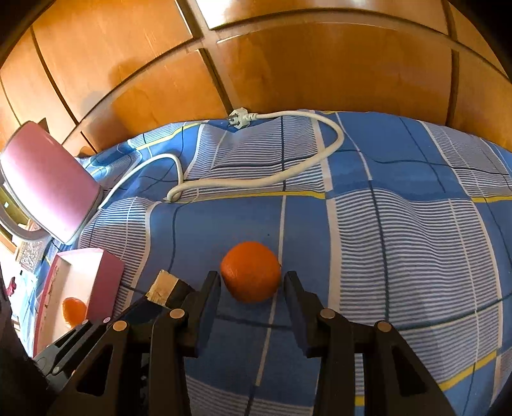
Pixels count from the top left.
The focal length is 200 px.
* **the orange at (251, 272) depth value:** 10.8 centimetres.
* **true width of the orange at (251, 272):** 3.5 centimetres.
